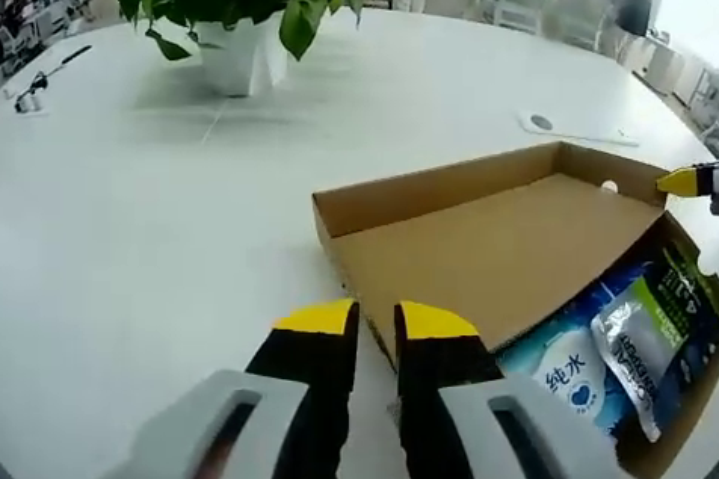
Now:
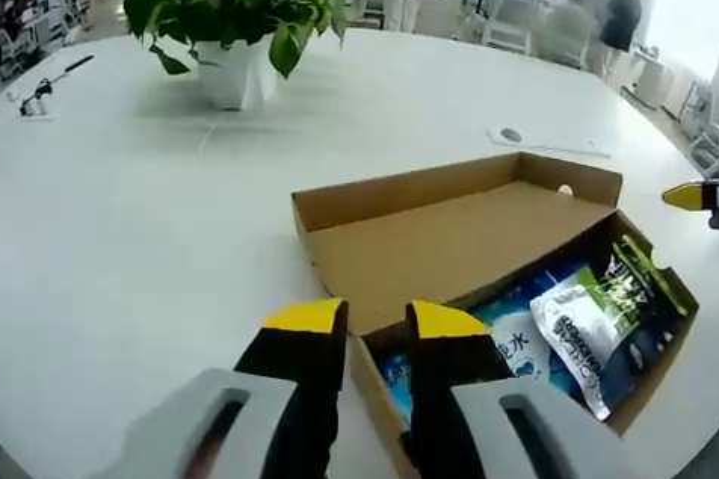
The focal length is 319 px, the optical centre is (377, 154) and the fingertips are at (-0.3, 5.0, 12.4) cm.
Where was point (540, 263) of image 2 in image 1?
[595, 275]
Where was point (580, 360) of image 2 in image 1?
[637, 380]
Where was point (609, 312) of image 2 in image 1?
[662, 325]
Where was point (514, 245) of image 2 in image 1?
[561, 249]
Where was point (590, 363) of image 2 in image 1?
[645, 383]
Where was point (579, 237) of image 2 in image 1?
[633, 245]
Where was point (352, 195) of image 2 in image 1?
[381, 194]
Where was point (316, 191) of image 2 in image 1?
[340, 190]
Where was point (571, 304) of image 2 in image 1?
[628, 320]
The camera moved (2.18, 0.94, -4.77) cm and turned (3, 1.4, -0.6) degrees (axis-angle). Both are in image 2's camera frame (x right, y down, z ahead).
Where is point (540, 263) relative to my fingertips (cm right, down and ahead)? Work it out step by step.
In image 1: (595, 275)
Lens distortion: too large to triangulate
Depth by eye ≈ 22.0 cm
Right of the camera ≈ 13.0 cm
Down from the camera ≈ 8.7 cm
From the fingertips = (right, down, depth) - fingertips = (13.0, 8.7, 22.0) - (-0.3, 5.0, 12.4) = (13.3, 3.7, 9.6) cm
Between the fingers? no
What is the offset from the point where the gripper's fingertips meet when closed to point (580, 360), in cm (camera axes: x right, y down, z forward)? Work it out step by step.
In image 1: (637, 380)
Lens distortion: too large to triangulate
Depth by eye ≈ 16.1 cm
Right of the camera ≈ 14.9 cm
Down from the camera ≈ 15.1 cm
From the fingertips = (right, down, depth) - fingertips = (14.9, 15.1, 16.1) - (-0.3, 5.0, 12.4) = (15.2, 10.1, 3.7) cm
Between the fingers? no
